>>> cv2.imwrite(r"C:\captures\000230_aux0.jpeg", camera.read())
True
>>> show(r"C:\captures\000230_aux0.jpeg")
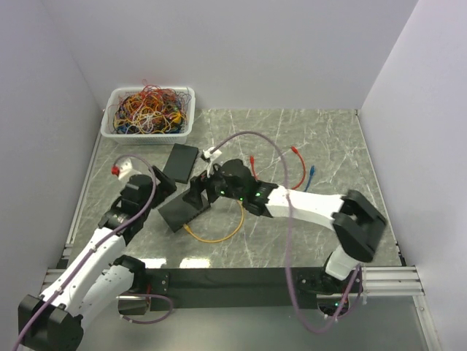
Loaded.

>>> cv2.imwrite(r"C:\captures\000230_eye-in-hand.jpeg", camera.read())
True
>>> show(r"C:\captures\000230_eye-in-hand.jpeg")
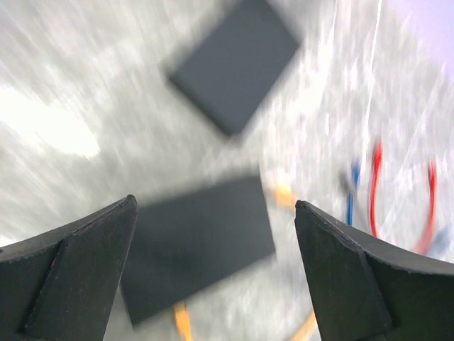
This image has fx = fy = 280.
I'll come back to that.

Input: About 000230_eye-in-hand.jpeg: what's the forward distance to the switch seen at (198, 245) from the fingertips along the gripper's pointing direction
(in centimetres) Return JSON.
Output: {"estimate_cm": 2.9}
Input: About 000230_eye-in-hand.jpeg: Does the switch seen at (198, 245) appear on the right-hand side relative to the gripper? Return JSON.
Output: {"estimate": false}
